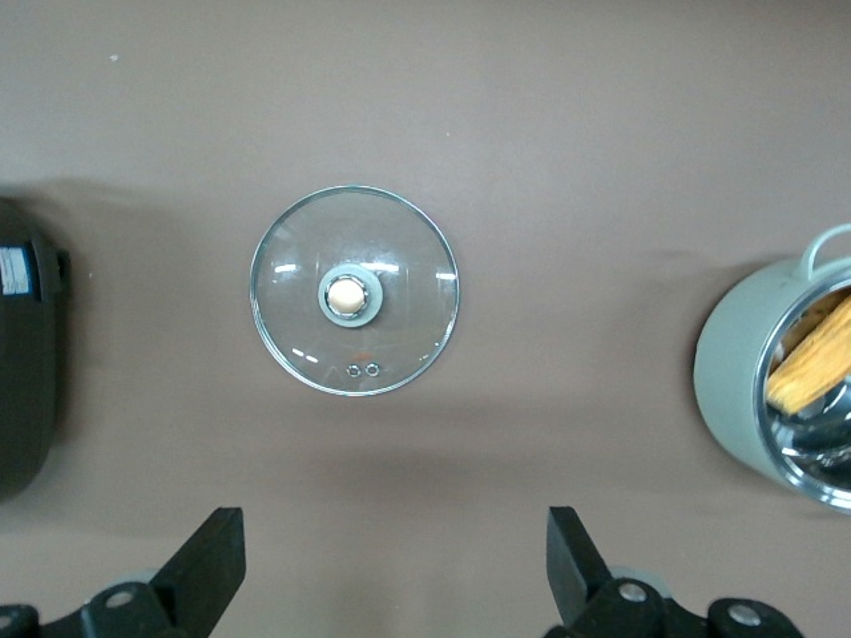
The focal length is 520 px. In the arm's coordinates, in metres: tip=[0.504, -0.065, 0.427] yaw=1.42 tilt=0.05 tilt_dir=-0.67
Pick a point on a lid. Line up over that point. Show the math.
Lid: pixel (353, 271)
Going straight down, the gripper lands at: (430, 329)
Gap right in the image ≈ -0.082 m
Gap up in the image ≈ 0.067 m
Image right, in the arm's axes = (cos(yaw), sin(yaw)) = (cos(1.42), sin(1.42)) = (0.150, 0.989)
Image up, in the arm's axes = (-sin(yaw), cos(yaw)) = (-0.989, 0.150)
Move = gap right × image right + gap up × image up = -0.082 × (0.150, 0.989) + 0.067 × (-0.989, 0.150) = (-0.079, -0.071) m
New position = tip + move = (0.504, -0.065) + (-0.079, -0.071) = (0.425, -0.136) m
Length of the move = √((-0.079)² + (-0.071)²) = 0.106 m
Lined up already (within 0.02 m)? 0.106 ≥ 0.02, so no
